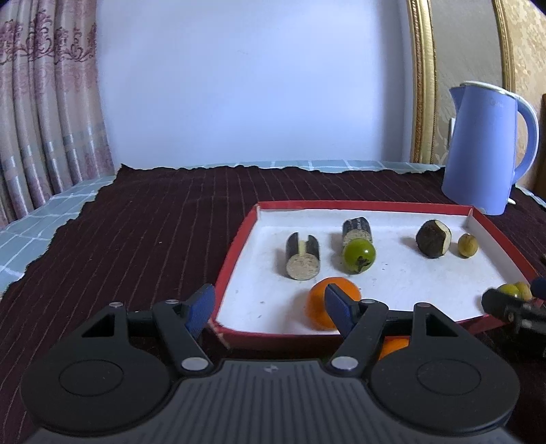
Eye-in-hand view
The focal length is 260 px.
Q: In the real world, how wide is the small round green tomato at 359,253? Use a full sentence.
A: From the image, the width of the small round green tomato at 359,253 is estimated at 0.034 m.
Q: nearer the camera? the small round green tomato at 359,253 or the dark striped cloth
Use a full sentence.
A: Of the small round green tomato at 359,253 and the dark striped cloth, the one in front from the camera's view is the small round green tomato.
